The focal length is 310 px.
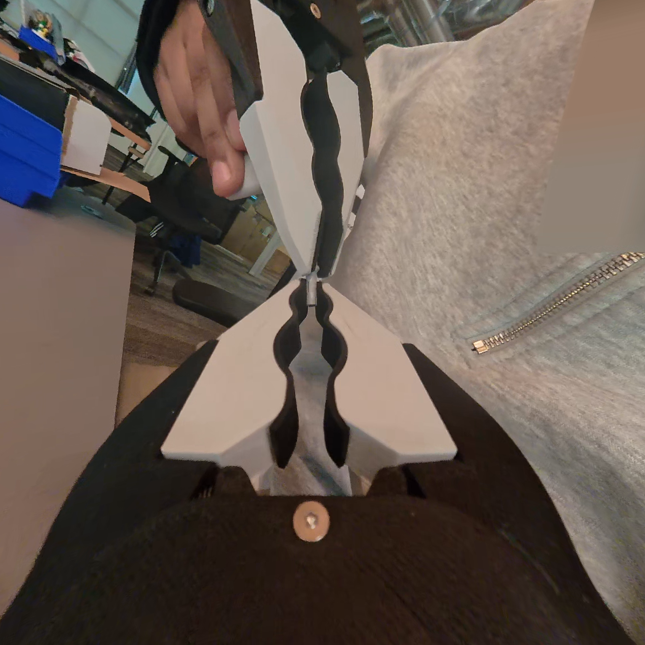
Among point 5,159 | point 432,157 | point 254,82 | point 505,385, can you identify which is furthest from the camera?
point 5,159

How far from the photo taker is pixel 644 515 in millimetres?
130

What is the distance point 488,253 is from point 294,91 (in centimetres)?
13.6

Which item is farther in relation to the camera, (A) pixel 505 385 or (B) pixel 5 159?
(B) pixel 5 159

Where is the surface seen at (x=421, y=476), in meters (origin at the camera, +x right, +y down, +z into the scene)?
(0.020, 0.030, 0.062)

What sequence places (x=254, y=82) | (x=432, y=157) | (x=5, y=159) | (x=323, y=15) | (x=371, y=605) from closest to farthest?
(x=371, y=605) < (x=254, y=82) < (x=323, y=15) < (x=432, y=157) < (x=5, y=159)

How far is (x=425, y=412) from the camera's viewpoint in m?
0.074

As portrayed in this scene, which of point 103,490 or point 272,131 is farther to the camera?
point 272,131

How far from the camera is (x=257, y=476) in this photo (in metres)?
0.073

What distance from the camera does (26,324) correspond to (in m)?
0.217

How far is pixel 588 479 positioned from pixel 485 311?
8.7 cm

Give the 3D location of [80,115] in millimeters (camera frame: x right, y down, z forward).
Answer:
(-296, -253, 358)

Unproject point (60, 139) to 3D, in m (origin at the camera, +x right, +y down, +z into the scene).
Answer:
(-0.287, -0.200, 0.322)

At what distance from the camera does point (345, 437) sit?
72 mm

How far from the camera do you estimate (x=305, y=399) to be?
0.236 m

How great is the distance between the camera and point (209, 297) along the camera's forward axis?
441 millimetres

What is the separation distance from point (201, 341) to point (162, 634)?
1.917 m

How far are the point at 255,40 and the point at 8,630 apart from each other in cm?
15.9

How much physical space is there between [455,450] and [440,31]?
3001mm

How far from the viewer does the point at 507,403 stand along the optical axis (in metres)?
0.165

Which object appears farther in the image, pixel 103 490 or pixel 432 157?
pixel 432 157

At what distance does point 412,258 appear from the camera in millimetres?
212

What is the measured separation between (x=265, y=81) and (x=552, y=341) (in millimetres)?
168
